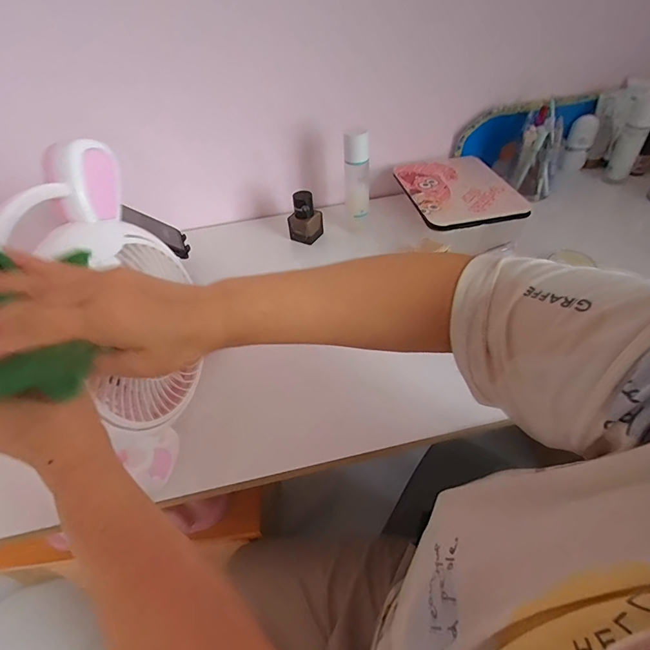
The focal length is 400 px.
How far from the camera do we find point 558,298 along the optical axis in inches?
9.88

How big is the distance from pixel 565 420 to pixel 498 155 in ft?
2.291

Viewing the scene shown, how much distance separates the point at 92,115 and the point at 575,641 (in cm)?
107.7

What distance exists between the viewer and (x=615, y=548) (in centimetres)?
18.1

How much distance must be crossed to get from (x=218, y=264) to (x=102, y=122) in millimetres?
432

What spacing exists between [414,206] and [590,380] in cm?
50.1

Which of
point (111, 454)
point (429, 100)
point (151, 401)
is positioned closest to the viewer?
point (111, 454)

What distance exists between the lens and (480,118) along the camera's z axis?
2.370 ft

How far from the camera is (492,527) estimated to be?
0.278m

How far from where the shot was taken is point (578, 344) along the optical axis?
0.755 feet

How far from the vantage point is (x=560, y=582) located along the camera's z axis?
197mm

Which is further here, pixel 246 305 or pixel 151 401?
pixel 151 401

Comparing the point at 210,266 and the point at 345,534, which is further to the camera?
the point at 210,266

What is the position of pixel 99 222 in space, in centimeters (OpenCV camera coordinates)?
(-20.2, -9.2, 35.5)

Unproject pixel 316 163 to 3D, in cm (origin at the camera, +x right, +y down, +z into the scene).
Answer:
(-1.7, -31.1, 76.4)

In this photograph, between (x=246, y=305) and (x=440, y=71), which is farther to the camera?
(x=440, y=71)

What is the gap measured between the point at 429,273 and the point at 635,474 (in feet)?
0.563

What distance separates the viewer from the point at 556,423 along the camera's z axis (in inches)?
9.76

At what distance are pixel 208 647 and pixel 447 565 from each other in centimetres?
17.5

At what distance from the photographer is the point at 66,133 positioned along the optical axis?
869mm

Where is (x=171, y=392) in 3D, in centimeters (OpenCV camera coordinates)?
(-16.3, 7.2, 42.3)

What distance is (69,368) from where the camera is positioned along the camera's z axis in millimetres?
238

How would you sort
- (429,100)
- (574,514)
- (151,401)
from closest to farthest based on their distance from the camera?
(574,514)
(151,401)
(429,100)
